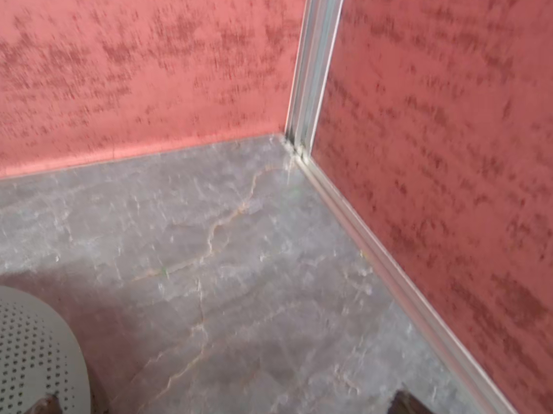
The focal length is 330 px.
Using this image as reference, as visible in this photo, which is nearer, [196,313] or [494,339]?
[196,313]

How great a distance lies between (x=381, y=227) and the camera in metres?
0.430

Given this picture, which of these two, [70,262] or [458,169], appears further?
[458,169]

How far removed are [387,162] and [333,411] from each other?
25.7 cm

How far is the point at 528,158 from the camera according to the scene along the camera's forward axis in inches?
10.90

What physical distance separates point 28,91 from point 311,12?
0.348 metres

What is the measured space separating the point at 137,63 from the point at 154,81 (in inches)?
1.13

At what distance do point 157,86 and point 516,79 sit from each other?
1.150ft

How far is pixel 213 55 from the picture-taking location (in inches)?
16.54

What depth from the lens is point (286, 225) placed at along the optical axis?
1.200 feet

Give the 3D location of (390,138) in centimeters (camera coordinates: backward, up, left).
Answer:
(-39.4, 6.8, -11.9)

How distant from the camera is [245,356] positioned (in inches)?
10.12

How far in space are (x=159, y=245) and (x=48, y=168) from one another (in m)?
0.208

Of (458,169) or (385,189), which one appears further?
(385,189)

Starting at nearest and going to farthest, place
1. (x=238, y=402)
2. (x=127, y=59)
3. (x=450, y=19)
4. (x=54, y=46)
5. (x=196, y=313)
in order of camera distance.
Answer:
(x=238, y=402) < (x=196, y=313) < (x=450, y=19) < (x=54, y=46) < (x=127, y=59)

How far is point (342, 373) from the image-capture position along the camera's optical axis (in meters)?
0.262

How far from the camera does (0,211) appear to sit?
0.321 metres

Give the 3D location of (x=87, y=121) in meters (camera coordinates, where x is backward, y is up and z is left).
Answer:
(-0.395, 0.102, 0.242)

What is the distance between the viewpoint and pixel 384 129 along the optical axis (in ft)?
1.309

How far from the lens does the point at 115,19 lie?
0.346 m

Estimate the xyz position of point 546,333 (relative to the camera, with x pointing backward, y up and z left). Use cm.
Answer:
(-28.3, -9.0, -19.7)

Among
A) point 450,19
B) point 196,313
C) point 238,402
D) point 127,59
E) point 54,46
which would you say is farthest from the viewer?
point 127,59

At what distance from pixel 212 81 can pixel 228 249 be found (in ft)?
0.742
